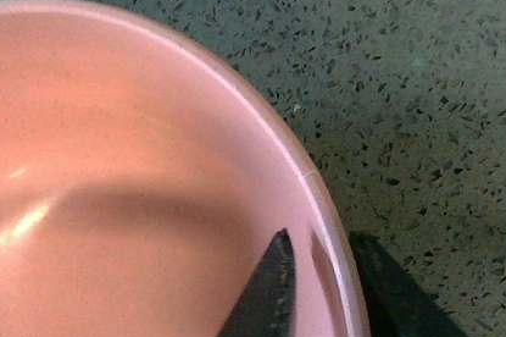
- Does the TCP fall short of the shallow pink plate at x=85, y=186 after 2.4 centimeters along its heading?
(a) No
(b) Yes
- b
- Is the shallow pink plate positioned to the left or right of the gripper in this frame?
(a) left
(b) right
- a
